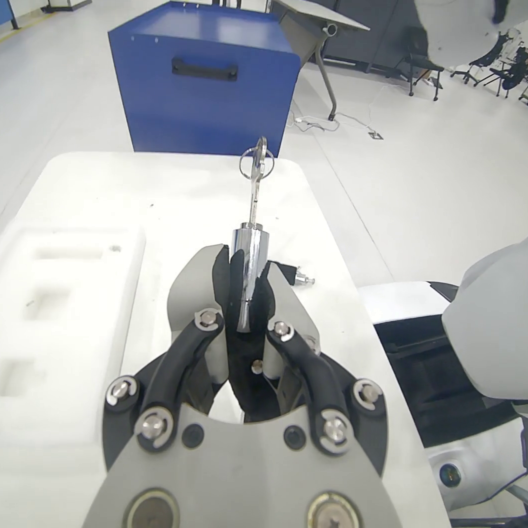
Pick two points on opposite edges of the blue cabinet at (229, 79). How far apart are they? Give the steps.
Actual size ≈ 40.7 cm
Edge pixels: (116, 75), (295, 82)
Apparent size = √((295 − 116)² + (82 − 75)²) = 179 px
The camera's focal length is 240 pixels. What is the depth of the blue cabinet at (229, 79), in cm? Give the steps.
Distance from the camera = focal length × actual size / apparent size = 240 × 40.7 / 179 = 54.6 cm
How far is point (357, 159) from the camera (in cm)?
194.8
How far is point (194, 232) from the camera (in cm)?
44.5
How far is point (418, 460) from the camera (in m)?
0.267
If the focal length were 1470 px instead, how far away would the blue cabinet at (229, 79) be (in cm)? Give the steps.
Distance from the camera = focal length × actual size / apparent size = 1470 × 40.7 / 179 = 334.2 cm
